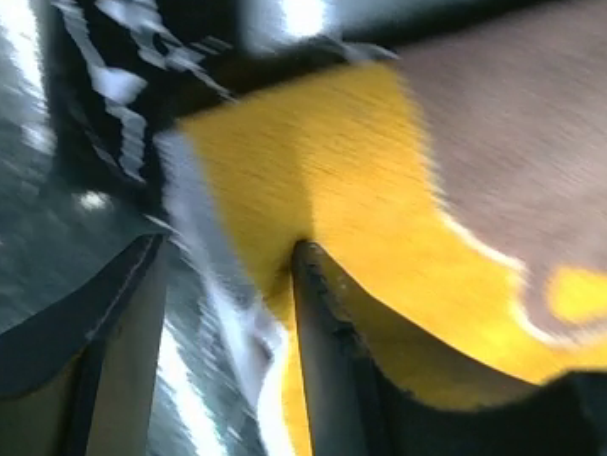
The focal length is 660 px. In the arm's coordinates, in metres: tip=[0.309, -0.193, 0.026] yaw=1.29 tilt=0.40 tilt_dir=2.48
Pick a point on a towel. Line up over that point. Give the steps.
Towel: at (545, 183)
Where the gripper would land: (226, 253)
Gap right in the image ≈ 0.068 m
Gap up in the image ≈ 0.020 m
Image right, in the arm's axes = (cos(yaw), sin(yaw)) = (cos(1.29), sin(1.29)) = (0.277, 0.961)
Image up, in the arm's axes = (-sin(yaw), cos(yaw)) = (-0.961, 0.277)
Move = gap right × image right + gap up × image up = 0.068 × (0.277, 0.961) + 0.020 × (-0.961, 0.277) = (0.000, 0.071) m
Target = tip + move = (0.309, -0.193) + (0.000, 0.071) = (0.309, -0.122) m
Distance to move = √(0.000² + 0.071²) = 0.071 m
Lined up already (within 0.02 m)? 0.071 ≥ 0.02, so no
